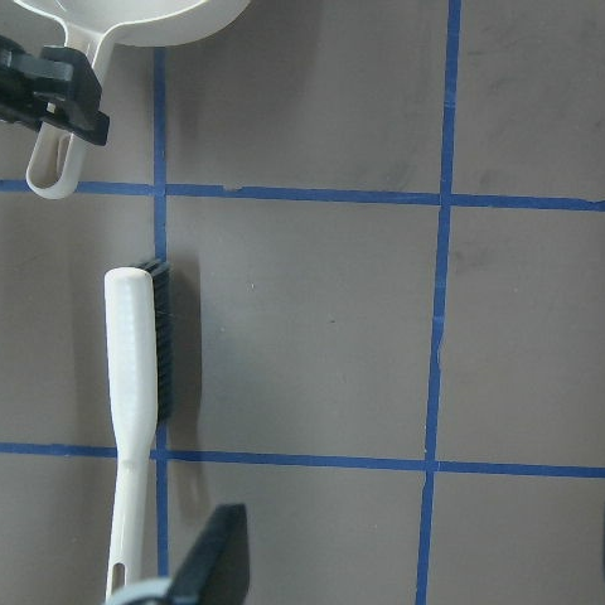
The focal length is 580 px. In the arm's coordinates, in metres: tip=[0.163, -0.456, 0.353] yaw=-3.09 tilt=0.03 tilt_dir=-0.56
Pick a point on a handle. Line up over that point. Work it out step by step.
Handle: at (58, 154)
Where the gripper would land: (403, 336)
Offset right in the image ≈ -0.230 m
Offset up in the image ≈ 0.143 m
Image right, in the arm's axes = (cos(yaw), sin(yaw)) = (cos(-3.09), sin(-3.09)) = (-0.999, -0.052)
Image up, in the arm's axes = (-sin(yaw), cos(yaw)) = (0.052, -0.999)
Move = offset right × image right + offset up × image up = -0.230 × (-0.999, -0.052) + 0.143 × (0.052, -0.999) = (0.237, -0.131) m
Goal = tip + move = (0.163, -0.456) + (0.237, -0.131) = (0.400, -0.587) m
Distance to move = √(0.237² + (-0.131)²) = 0.271 m
Lined up to begin with (within 0.02 m)? 0.271 ≥ 0.02, so no
